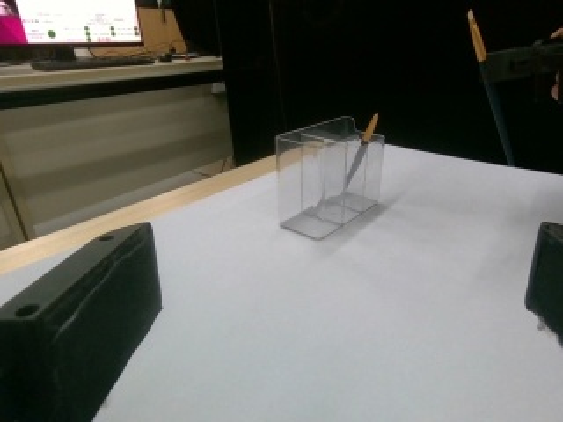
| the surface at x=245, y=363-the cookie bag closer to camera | not in the image |
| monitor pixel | x=62, y=21 |
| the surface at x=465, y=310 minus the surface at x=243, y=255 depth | -3.2 inches |
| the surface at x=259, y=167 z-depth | 25.3 inches |
